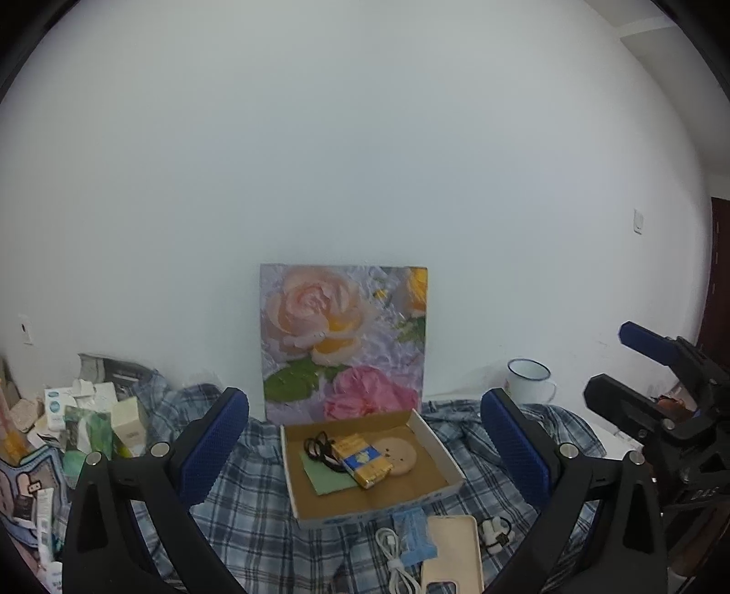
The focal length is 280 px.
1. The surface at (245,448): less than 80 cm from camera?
yep
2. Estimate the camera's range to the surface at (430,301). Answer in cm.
around 55.3 cm
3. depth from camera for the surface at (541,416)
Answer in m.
around 0.489 m
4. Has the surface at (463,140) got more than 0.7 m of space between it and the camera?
nope
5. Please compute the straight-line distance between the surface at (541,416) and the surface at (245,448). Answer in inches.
around 23.4 in
